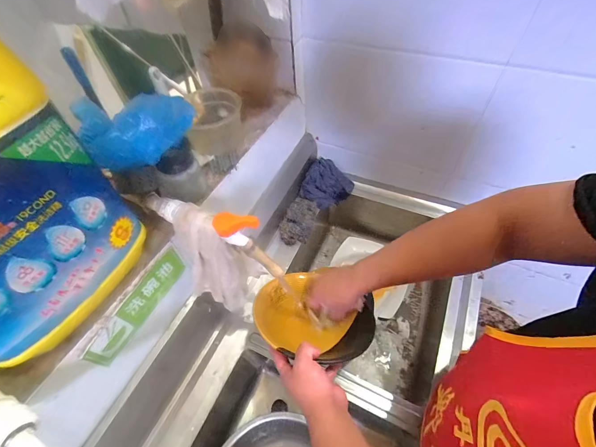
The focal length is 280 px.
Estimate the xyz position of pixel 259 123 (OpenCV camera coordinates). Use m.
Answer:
(-0.091, -0.235, 0.665)

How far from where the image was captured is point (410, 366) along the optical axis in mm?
801

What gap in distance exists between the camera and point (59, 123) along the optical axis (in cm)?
29.3

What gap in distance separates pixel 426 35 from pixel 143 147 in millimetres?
564

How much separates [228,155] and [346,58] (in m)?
0.375

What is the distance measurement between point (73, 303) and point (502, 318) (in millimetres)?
1308

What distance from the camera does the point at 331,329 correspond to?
0.538 m

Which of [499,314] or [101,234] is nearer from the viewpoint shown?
[101,234]

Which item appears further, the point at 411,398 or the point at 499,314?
the point at 499,314

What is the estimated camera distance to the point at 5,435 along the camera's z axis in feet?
1.008

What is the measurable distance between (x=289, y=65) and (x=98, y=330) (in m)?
0.664

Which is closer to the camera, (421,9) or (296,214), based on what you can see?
(421,9)

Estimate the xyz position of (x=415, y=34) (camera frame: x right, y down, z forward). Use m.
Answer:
(0.223, -0.360, 0.537)

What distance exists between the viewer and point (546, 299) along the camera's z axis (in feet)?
3.363

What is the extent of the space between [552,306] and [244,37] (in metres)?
1.319

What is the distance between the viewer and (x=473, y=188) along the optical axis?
78.0 centimetres

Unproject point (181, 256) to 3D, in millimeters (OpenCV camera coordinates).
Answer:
(-220, 62, 534)

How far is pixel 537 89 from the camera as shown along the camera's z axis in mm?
550

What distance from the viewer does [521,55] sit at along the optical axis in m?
0.500

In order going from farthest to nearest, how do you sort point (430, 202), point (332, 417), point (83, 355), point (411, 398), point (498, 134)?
point (430, 202) → point (411, 398) → point (498, 134) → point (83, 355) → point (332, 417)

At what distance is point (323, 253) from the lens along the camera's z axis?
104.9 centimetres

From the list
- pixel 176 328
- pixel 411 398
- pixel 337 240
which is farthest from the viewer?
pixel 337 240

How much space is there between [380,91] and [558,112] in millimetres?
415
